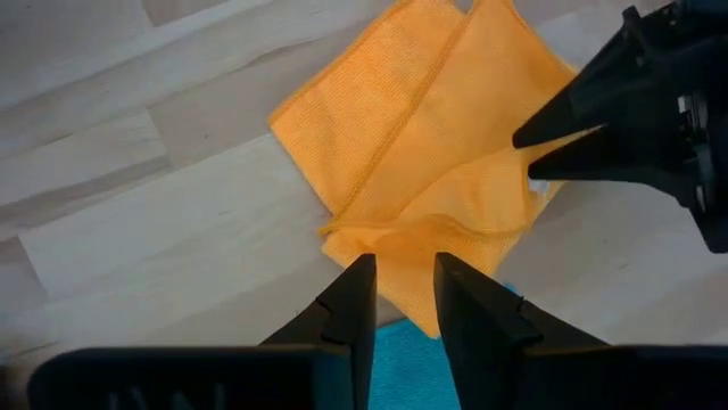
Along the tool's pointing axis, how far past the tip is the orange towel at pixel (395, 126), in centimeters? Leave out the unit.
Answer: 16.6
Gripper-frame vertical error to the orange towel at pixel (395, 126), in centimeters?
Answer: up by 2.1
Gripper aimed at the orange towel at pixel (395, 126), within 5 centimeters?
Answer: yes
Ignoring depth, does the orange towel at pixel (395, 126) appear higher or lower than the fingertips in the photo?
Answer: higher
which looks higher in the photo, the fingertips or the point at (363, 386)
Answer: the fingertips
